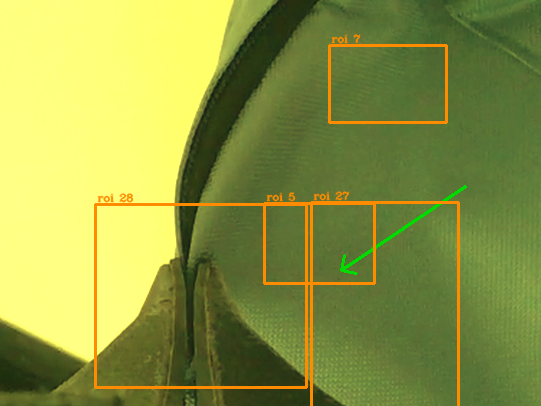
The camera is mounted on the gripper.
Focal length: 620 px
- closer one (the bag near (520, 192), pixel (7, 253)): bag near (520, 192)
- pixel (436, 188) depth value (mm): 223
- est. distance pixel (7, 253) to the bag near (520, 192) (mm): 213
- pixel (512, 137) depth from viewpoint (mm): 223
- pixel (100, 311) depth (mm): 265
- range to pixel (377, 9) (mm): 215
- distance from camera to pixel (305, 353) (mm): 217
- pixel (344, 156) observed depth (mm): 217
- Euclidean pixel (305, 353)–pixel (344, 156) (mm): 69
